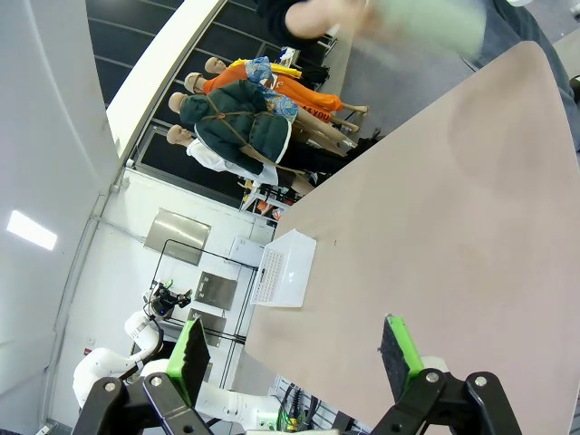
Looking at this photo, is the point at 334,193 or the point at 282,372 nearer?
the point at 282,372

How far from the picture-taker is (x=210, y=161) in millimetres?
2401

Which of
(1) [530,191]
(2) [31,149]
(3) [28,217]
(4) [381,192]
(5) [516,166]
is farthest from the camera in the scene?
(3) [28,217]

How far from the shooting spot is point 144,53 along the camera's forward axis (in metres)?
4.053

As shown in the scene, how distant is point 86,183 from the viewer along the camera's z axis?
3095 millimetres

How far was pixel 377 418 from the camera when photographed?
0.438 metres

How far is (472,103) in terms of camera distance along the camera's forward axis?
1.541 feet

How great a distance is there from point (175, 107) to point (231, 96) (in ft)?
1.319

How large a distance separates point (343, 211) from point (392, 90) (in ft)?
7.749

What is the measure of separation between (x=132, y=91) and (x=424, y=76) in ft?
12.290

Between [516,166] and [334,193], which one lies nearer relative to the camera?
[516,166]

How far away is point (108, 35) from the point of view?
3786 mm

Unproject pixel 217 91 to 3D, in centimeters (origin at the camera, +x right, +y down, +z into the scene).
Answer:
(-52.1, -95.7, 211.0)

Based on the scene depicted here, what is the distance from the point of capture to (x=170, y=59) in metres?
4.211

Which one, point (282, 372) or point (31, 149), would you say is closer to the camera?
point (282, 372)

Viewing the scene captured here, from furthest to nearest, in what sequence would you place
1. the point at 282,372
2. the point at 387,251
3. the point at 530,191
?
the point at 282,372
the point at 387,251
the point at 530,191

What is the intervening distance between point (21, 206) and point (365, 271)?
99.11 inches

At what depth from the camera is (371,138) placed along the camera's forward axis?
275.6cm

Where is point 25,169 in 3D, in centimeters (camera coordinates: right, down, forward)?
(-190.7, -43.0, 177.9)

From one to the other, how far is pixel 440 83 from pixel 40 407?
5615 mm

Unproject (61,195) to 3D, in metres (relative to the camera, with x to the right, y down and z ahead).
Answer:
(-2.166, -0.325, 2.548)

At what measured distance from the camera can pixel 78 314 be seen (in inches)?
138.10

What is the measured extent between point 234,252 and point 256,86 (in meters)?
2.544
